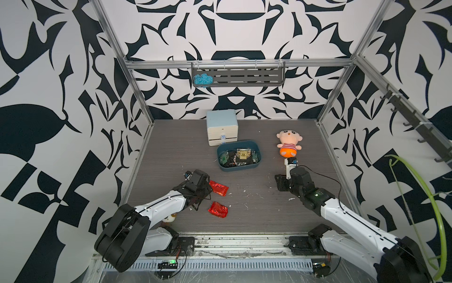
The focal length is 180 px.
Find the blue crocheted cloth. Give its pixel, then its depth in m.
(203, 79), 0.925 m
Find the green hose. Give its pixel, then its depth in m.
(391, 162), 0.719 m
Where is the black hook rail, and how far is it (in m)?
(437, 143), 0.548 m
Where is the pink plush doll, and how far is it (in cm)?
(288, 147), 101.1 cm
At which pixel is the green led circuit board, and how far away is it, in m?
(173, 264), 0.740 m
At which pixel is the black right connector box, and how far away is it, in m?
(320, 270), 0.725 m
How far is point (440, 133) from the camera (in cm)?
56.3
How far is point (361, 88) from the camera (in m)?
0.891
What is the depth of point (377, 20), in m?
0.777
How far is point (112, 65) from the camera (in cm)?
87.8
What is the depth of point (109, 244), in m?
0.423
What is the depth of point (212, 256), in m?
0.733
